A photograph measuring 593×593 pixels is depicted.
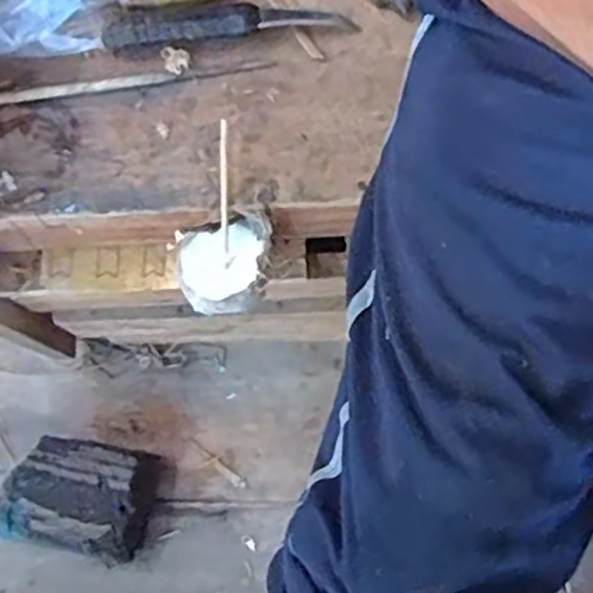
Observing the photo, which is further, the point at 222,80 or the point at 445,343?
the point at 222,80

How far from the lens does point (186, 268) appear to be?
1.477 feet

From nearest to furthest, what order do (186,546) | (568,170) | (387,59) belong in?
(568,170) → (387,59) → (186,546)

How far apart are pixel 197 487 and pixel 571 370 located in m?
0.424

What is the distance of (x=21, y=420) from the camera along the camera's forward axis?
0.710 metres

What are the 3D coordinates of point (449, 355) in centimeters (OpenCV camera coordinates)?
(7.0, 2.7, 35.1)

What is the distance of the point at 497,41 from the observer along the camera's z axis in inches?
13.07

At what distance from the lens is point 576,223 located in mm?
328

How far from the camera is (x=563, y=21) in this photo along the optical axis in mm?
322

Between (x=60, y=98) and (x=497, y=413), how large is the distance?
1.004 feet

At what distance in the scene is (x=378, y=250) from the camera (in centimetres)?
38.3

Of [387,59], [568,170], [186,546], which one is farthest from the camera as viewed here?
[186,546]

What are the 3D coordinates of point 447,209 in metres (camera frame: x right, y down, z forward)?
(0.069, -0.039, 0.350)

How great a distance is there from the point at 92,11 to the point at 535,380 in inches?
12.96

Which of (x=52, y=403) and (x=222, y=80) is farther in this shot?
(x=52, y=403)

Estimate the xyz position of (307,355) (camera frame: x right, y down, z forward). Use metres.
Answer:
(0.010, 0.054, 0.710)

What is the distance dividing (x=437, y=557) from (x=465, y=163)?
0.182m

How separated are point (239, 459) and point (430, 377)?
369mm

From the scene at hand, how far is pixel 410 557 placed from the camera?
36.2 cm

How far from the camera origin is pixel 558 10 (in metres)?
0.323

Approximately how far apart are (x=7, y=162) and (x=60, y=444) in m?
0.298

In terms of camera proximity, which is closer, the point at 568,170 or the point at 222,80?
the point at 568,170

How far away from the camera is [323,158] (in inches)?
17.35
